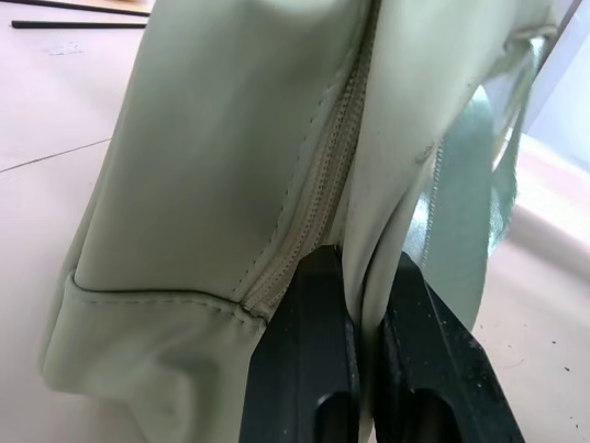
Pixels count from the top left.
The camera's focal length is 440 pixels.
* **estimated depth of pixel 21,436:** 127 millimetres
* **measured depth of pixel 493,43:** 70 millimetres
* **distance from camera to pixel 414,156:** 65 millimetres
